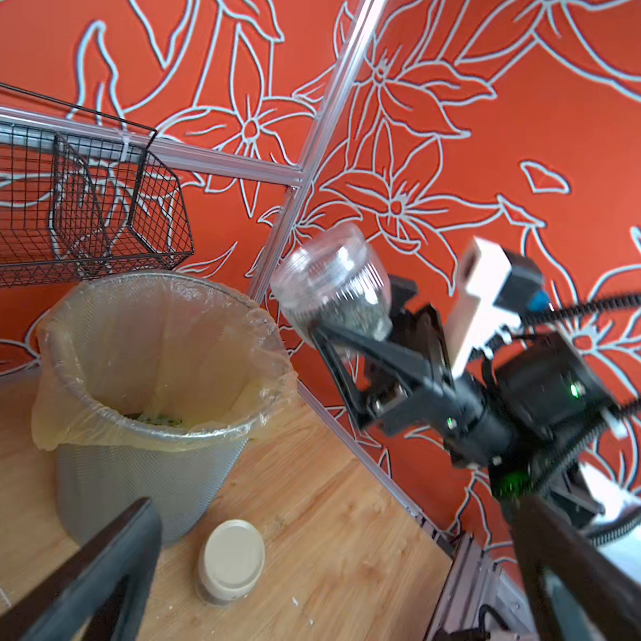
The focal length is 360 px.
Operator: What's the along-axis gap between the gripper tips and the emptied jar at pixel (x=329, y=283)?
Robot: 15.4 centimeters
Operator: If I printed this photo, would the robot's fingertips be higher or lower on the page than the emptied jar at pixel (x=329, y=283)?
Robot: lower
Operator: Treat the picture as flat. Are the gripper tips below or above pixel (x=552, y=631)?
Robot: above
